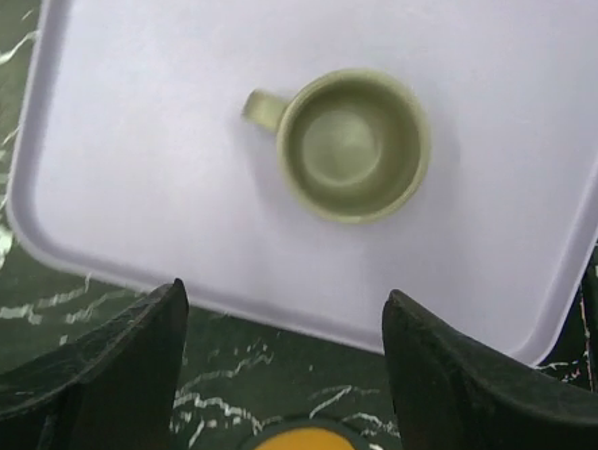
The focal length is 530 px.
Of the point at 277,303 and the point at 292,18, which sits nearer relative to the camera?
the point at 292,18

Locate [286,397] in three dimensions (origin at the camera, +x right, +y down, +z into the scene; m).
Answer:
(-0.007, 0.101, 0.308)

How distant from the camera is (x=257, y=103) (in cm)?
23.5

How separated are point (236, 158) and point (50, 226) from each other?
4.20 inches

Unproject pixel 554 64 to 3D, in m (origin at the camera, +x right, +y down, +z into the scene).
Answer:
(0.134, -0.084, 0.281)

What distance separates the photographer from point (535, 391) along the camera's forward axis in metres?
0.08

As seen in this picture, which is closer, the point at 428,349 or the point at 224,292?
the point at 428,349

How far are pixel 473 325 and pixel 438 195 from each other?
78 mm

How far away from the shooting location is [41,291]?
29.0cm

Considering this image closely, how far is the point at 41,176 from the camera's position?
0.906 feet

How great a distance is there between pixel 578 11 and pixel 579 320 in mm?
171

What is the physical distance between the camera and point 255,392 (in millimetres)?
306

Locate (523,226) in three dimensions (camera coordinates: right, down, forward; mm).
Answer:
(124, 1, 295)

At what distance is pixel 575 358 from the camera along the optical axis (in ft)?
1.03

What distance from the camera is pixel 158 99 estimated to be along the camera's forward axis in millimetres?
273

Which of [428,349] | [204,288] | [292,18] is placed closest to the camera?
[428,349]

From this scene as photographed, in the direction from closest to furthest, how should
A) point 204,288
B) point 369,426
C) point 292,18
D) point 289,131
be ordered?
point 289,131
point 292,18
point 204,288
point 369,426

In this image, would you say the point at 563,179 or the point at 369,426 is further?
the point at 369,426

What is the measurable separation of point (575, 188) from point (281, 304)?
0.17m

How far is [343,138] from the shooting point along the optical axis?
10.84 inches

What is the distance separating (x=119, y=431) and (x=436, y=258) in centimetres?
23.1

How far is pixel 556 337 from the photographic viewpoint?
0.29 metres

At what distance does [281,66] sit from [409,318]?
189 mm
